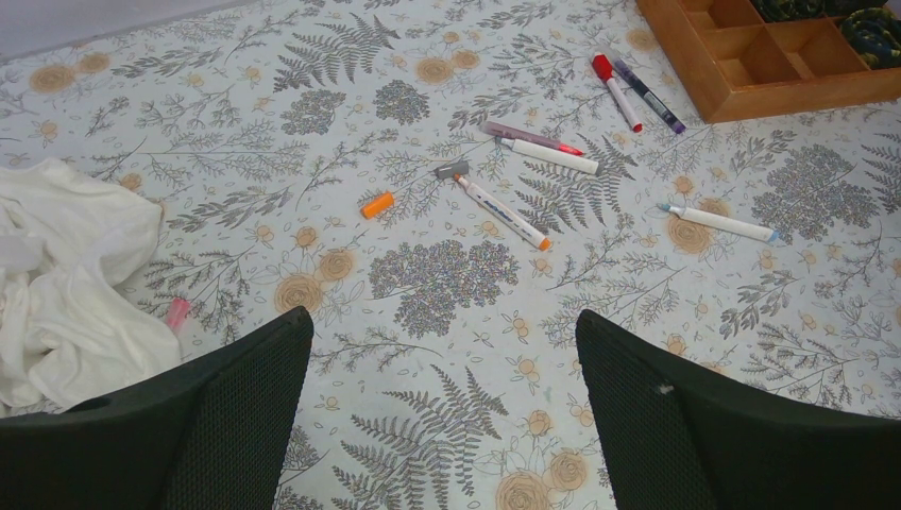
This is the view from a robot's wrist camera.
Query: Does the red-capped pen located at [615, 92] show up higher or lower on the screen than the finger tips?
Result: Higher
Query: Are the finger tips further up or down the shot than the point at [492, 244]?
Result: Down
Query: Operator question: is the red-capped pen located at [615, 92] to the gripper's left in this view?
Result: No
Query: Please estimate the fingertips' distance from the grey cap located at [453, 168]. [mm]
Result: 311 millimeters
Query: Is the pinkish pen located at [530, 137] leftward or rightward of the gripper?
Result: Right
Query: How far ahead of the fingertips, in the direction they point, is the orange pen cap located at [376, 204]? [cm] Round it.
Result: 22 centimeters
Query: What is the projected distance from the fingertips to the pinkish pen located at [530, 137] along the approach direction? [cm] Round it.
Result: 31 centimeters
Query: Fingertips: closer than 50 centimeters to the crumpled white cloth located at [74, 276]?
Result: Yes
